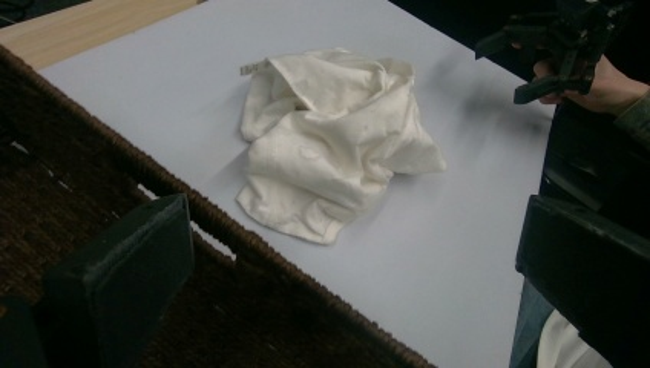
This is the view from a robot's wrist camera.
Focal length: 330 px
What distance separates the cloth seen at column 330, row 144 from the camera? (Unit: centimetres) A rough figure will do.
29 cm
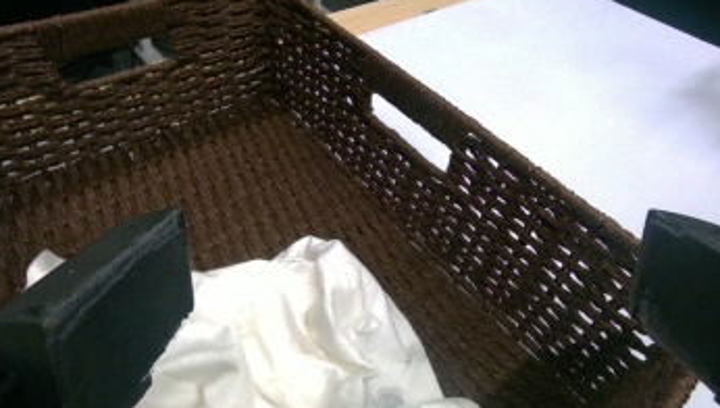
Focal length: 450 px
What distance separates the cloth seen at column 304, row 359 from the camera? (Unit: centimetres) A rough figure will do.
24 cm
